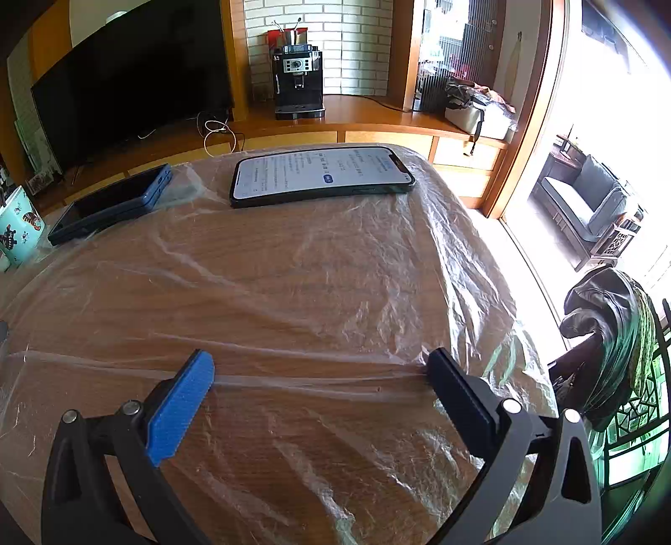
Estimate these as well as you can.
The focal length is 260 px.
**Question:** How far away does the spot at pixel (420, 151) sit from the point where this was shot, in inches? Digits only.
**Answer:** 41.7

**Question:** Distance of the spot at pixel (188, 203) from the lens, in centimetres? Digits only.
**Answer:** 17.8

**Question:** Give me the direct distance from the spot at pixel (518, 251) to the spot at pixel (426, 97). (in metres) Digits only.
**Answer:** 1.008

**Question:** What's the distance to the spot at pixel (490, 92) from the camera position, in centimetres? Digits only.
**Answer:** 78.8

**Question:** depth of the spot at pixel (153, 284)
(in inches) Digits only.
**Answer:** 5.3

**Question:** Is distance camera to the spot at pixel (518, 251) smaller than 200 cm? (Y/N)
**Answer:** Y

